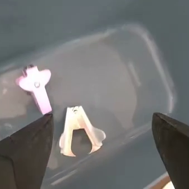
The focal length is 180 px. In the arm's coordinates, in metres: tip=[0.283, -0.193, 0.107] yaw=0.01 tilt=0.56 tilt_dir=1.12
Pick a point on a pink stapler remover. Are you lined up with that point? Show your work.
Pink stapler remover: pixel (36, 89)
Going straight down, the gripper lands at: (72, 118)
Gap right in the image ≈ -0.041 m
Gap up in the image ≈ 0.029 m
Image right, in the arm's axes = (cos(yaw), sin(yaw)) = (cos(0.01), sin(0.01)) = (1.000, 0.010)
Image up, in the arm's axes = (-sin(yaw), cos(yaw)) = (-0.010, 1.000)
Move = gap right × image right + gap up × image up = -0.041 × (1.000, 0.010) + 0.029 × (-0.010, 1.000) = (-0.041, 0.029) m
Goal = tip + move = (0.283, -0.193) + (-0.041, 0.029) = (0.242, -0.164) m
Length of the move = √((-0.041)² + 0.029²) = 0.050 m
Lined up (within 0.02 m)? 0.050 ≥ 0.02, so no
